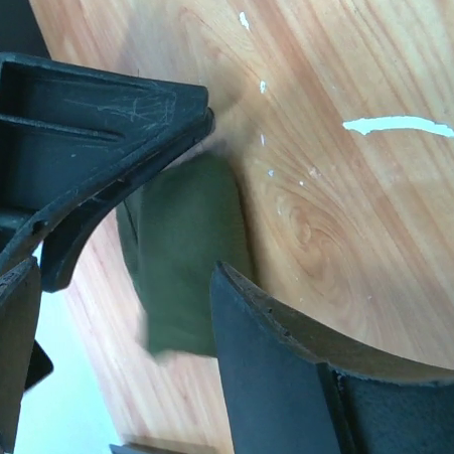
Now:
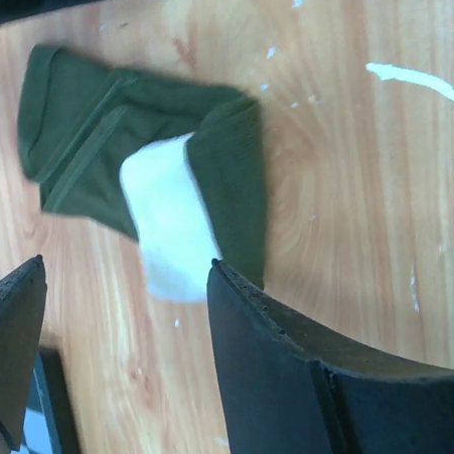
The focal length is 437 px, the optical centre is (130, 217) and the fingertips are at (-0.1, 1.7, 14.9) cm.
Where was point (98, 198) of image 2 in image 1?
[184, 330]
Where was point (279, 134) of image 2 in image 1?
[301, 215]
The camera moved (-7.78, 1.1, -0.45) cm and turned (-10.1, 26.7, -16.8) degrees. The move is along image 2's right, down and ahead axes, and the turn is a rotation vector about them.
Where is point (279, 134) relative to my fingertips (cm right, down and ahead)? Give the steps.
Match in image 1: (301, 215)
Lens distortion: small
Corrected for the turn = (301, 215) rotated by (10.1, -26.7, 16.8) degrees = (97, 157)
Shift in x = 97 - 279 = -182 px
Pixels from centre = 97 - 130 = -33 px
Depth = (focal length · move right - pixels from centre · move ahead) / shift = (437 · (-7.78) - (-33) · (-0.45)) / (-182) = (-3399.86 - 14.85) / (-182) = -3414.71 / (-182) = 18.8 cm
Right of the camera = (x - centre x) · depth / focal length = (279 - 130) · 18.8 / 437 = 6.4 cm
Down from the camera = (y - centre y) · depth / focal length = (134 - 217) · 18.8 / 437 = -3.6 cm
From the fingertips = (right, down, depth) - fingertips = (6.4, -3.6, 18.8) - (-0.1, 1.7, 14.9) = (6.5, -5.3, 3.9) cm
Would the fingertips close on that exact spot? no
